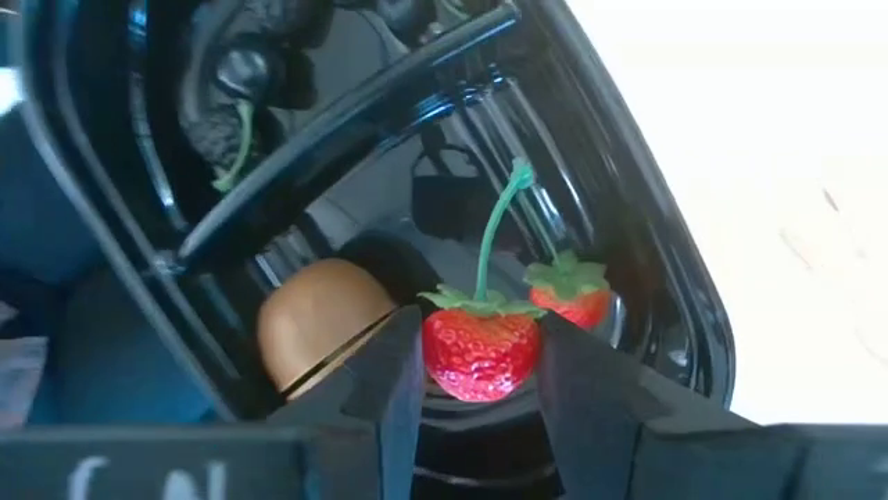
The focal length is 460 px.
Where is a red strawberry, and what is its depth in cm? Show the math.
Location: (482, 342)
Edge pixels: (478, 402), (482, 302)
Size in pixels = sqrt((482 - 478)^2 + (402 - 302)^2) = 100 px
Physical size ≈ 2.2 cm
Depth = focal length * physical size / size in pixels = 460 * 2.2 / 100 = 10.1 cm
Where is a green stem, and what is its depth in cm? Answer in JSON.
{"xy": [522, 171], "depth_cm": 15.4}
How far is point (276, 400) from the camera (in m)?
0.15
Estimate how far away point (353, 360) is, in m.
0.07
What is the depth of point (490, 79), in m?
0.15
